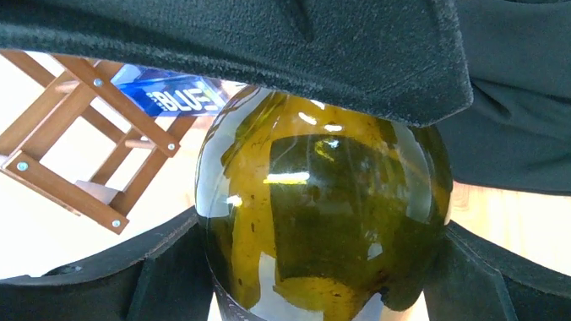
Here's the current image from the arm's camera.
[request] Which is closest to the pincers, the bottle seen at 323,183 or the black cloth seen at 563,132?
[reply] The bottle is nearer.
